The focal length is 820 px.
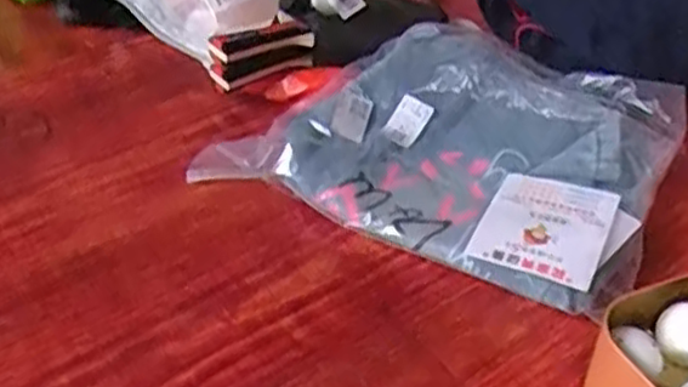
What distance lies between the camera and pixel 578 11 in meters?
0.82

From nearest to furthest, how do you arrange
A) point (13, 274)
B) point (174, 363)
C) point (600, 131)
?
point (174, 363)
point (13, 274)
point (600, 131)

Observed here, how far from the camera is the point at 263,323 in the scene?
563 millimetres

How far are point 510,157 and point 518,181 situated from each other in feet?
0.13

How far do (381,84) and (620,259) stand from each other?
258 millimetres

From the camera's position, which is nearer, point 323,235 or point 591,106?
point 323,235

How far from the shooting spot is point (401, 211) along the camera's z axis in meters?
0.64

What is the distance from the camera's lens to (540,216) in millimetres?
618

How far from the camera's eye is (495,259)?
590 millimetres

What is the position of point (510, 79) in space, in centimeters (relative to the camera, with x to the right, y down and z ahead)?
(14.6, -10.1, 72.0)

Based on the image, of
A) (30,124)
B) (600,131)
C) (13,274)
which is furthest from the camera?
(30,124)

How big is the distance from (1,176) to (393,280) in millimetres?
355

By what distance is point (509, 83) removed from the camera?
0.72 metres

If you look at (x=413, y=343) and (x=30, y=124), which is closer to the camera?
(x=413, y=343)

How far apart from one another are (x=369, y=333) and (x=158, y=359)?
14.0 cm

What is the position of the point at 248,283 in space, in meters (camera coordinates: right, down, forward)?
(-0.070, 0.065, 0.598)

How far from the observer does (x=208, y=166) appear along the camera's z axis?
697 millimetres

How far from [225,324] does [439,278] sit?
16.1cm

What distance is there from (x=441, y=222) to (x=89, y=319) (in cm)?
26.6

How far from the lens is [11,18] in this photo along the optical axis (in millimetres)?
1004

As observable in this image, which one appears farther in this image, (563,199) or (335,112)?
(335,112)

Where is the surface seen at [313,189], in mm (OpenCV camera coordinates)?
(-24, -3, 652)

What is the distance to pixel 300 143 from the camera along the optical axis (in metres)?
0.68
